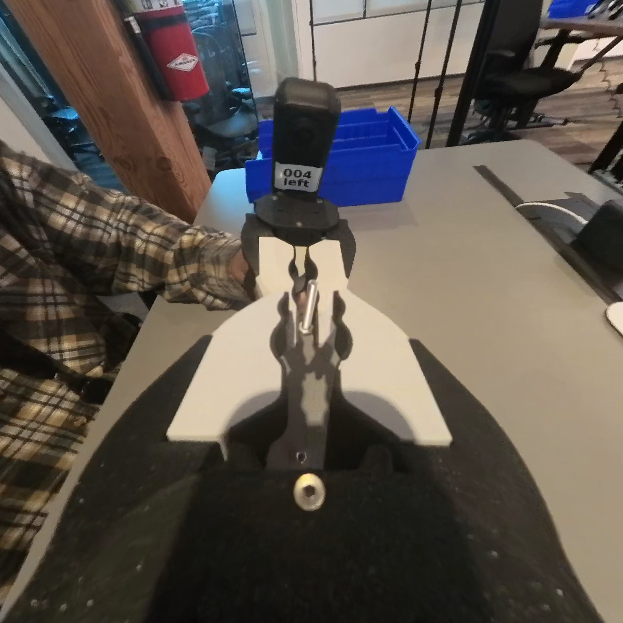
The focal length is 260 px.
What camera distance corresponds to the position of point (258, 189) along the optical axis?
456 millimetres

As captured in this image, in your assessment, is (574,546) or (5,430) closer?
(574,546)

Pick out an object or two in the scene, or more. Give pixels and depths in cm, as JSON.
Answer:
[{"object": "plaid sleeve", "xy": [118, 256], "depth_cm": 37.2}, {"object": "blue bin", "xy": [364, 162], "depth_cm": 42.5}]

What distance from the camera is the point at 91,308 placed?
36.8 centimetres

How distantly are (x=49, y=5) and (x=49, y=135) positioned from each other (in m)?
1.834

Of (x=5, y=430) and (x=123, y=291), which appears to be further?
(x=123, y=291)

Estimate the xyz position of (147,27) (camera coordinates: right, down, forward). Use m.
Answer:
(-0.317, -0.549, 0.506)

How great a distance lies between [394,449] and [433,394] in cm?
2.1

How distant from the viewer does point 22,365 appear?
29.2 cm

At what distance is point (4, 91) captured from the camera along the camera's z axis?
1475 millimetres

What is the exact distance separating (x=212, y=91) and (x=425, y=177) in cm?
232.3

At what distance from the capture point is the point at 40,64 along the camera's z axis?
106.20 inches

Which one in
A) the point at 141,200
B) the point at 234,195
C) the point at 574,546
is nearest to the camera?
the point at 574,546

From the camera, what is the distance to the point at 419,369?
0.082 m

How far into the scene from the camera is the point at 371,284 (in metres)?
0.363

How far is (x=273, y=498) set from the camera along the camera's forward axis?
48 mm

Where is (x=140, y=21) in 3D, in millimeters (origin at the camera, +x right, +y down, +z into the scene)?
(-326, -555, 500)

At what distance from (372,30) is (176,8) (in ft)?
14.765
